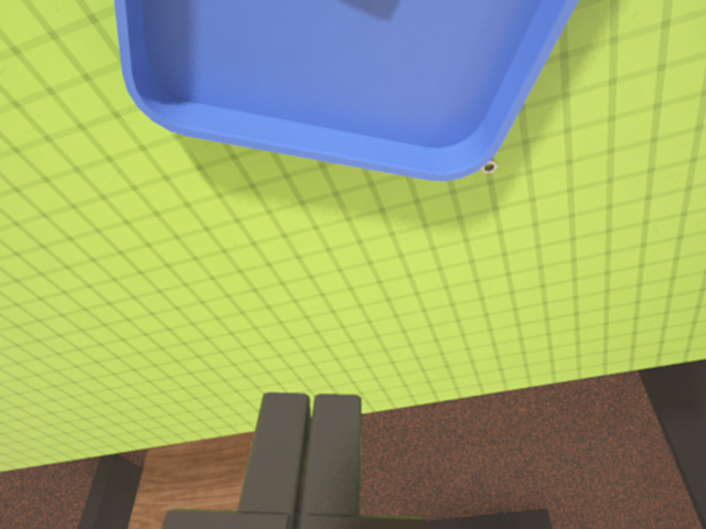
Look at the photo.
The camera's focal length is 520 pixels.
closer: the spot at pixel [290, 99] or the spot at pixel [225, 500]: the spot at pixel [290, 99]
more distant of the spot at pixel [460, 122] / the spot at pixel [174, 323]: the spot at pixel [174, 323]
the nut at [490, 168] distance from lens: 13.7 in
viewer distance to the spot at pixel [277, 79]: 11.7 in
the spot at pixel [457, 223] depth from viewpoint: 15.3 in
